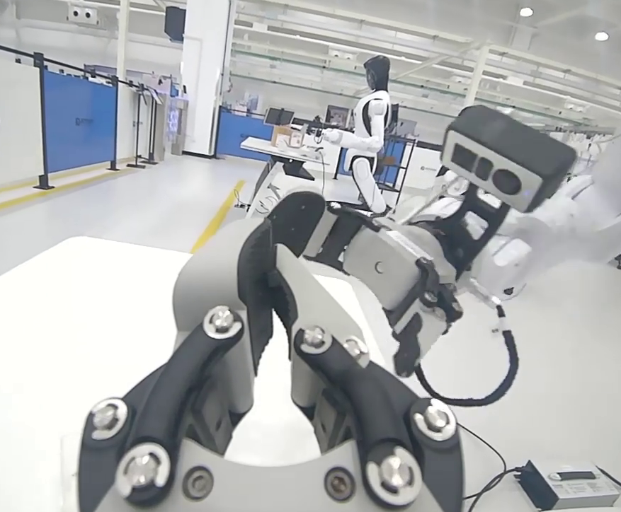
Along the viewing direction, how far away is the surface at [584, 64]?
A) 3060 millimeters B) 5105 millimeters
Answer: B
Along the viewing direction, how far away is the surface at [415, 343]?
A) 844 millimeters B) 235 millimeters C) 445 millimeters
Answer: B
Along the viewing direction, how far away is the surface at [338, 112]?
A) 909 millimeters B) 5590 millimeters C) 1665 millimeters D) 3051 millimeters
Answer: B
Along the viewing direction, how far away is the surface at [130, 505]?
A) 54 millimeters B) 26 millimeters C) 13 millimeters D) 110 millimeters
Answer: A
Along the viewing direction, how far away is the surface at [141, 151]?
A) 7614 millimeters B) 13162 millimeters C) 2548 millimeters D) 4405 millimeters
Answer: D
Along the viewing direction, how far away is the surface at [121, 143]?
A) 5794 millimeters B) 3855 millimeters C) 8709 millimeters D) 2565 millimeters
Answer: B
